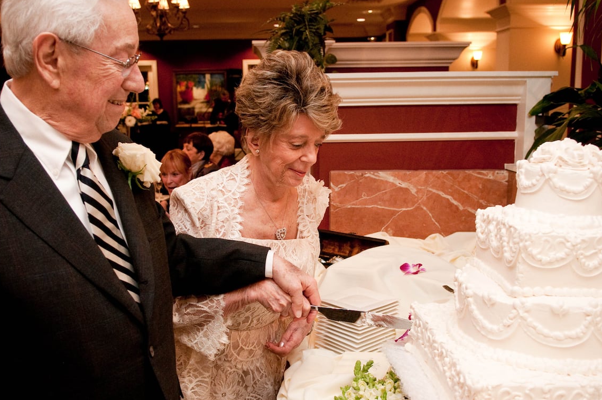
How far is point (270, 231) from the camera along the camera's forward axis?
73.6 inches

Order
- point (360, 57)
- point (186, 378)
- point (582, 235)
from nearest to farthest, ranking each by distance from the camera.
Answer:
1. point (582, 235)
2. point (186, 378)
3. point (360, 57)

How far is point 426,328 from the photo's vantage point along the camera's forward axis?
4.56 feet

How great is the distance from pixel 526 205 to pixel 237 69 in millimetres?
17989

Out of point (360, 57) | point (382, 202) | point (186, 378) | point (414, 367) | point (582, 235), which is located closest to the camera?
point (582, 235)

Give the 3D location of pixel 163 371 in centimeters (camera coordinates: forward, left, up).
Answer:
(129, 32, -40)

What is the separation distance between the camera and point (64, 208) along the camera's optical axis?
43.5 inches

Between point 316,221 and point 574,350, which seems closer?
point 574,350

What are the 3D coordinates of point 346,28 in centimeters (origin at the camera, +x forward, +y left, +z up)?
(1881, -151, 574)

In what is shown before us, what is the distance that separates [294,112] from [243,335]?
2.37 ft

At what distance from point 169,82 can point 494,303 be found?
719 inches

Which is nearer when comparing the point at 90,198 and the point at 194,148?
the point at 90,198

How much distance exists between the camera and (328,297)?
6.46 feet

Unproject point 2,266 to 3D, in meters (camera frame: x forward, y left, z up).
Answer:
(1.01, 0.55, -0.12)

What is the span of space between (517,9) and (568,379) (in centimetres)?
801

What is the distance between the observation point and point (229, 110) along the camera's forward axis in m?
13.5

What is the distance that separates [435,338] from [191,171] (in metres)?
3.94

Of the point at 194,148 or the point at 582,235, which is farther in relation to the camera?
the point at 194,148

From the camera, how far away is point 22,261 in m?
1.03

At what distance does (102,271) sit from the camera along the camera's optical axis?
1.12 meters

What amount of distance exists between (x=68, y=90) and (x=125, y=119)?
24.1 feet

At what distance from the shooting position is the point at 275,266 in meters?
1.63

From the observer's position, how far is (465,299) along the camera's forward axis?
4.14ft
